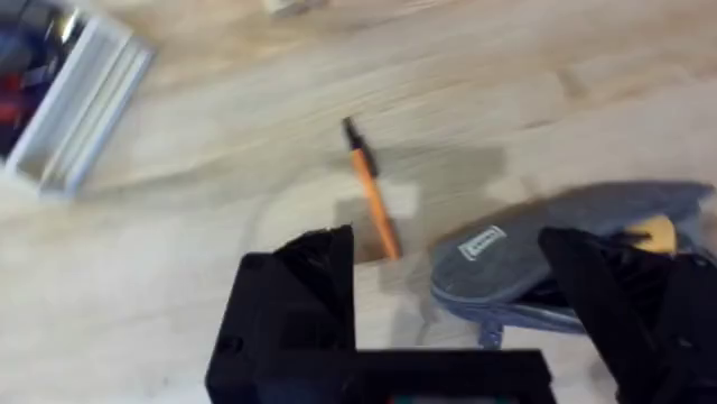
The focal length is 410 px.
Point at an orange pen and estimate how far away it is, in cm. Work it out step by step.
Position in the image: (372, 193)
Edge pixels: (348, 117), (395, 259)
Size in the image = sqrt((395 - 348)^2 + (259 - 117)^2) = 150 px
True size: about 14.8 cm
Depth = focal length * true size / size in the image = 410 * 14.8 / 150 = 40.5 cm
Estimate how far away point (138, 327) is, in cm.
42.0
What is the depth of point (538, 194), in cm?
39.3
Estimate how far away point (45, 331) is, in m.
0.427
